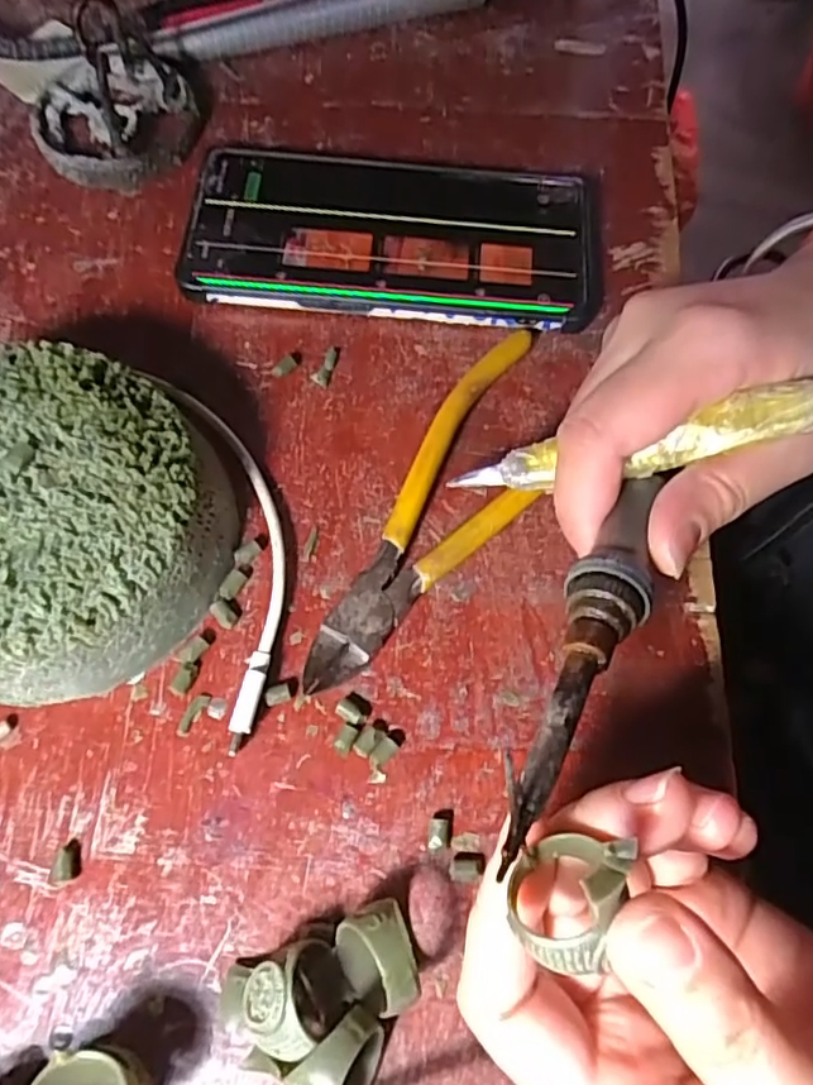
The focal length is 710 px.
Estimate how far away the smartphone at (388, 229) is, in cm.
29.3
